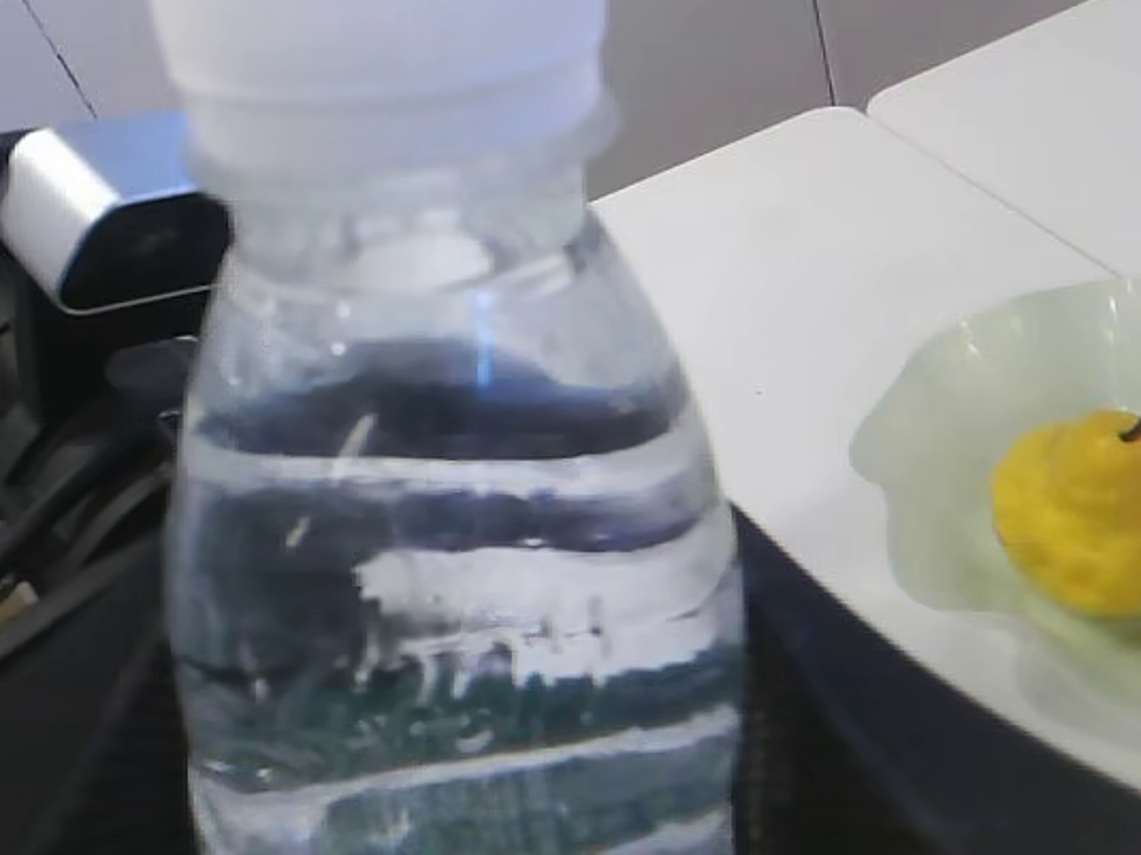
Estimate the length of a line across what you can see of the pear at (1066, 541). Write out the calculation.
True size ≈ 7.1 cm
Edges: (1066, 421), (1066, 608)
Size in pixels = 608 - 421 = 187 px
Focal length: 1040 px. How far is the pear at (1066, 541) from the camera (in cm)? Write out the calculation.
Distance = focal length × true size / size in pixels = 1040 × 7.1 / 187 = 39.5 cm
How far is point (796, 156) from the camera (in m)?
0.761
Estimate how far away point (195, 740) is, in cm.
8.8
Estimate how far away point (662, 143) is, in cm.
125.7
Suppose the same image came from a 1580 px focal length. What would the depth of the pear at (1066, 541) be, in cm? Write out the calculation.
Distance = focal length × true size / size in pixels = 1580 × 7.1 / 187 = 60.0 cm
